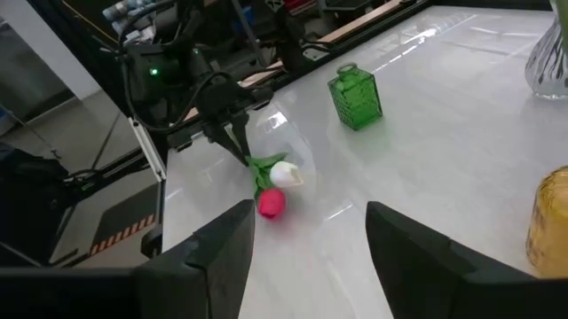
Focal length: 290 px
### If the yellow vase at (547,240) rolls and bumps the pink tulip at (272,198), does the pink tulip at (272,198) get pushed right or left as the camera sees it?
Left

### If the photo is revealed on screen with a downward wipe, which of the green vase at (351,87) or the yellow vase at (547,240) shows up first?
The green vase

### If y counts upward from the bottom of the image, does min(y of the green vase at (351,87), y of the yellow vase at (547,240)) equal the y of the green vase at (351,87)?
No

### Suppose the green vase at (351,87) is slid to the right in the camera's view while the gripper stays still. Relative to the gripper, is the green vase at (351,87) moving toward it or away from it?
Away from it

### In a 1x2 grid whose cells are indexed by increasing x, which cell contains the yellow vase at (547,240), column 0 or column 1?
Column 1

